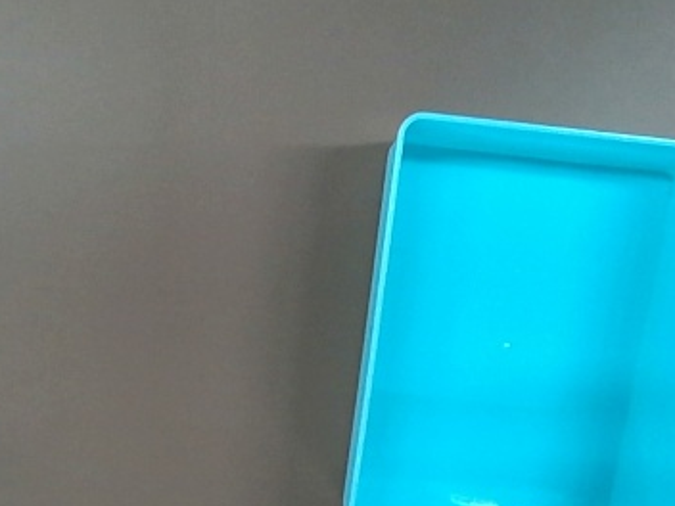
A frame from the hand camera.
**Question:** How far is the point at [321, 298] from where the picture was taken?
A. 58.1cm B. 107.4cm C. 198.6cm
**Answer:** A

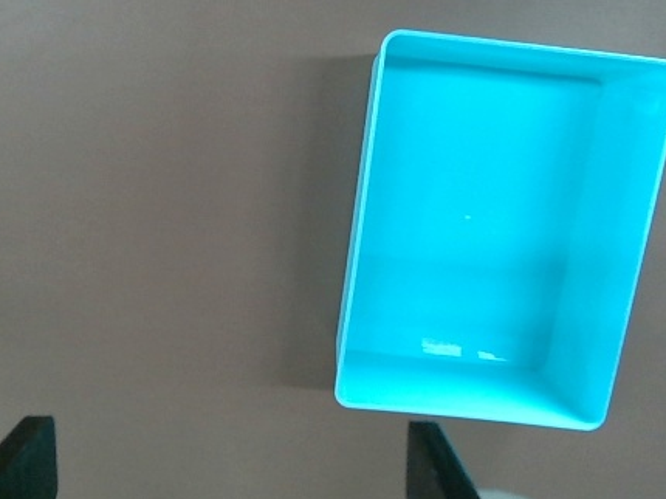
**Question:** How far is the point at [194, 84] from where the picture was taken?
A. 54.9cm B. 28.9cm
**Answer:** A

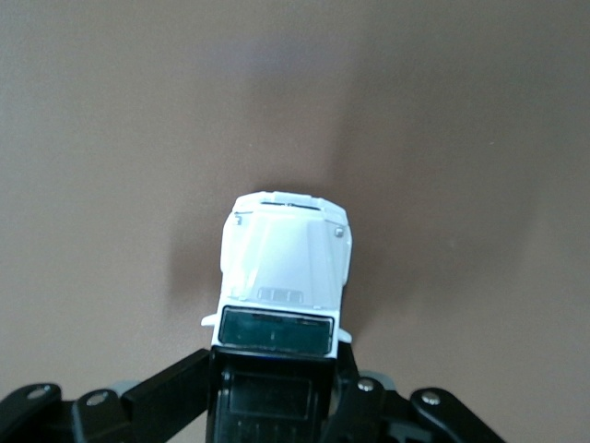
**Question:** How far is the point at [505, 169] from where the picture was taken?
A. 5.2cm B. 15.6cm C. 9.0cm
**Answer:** B

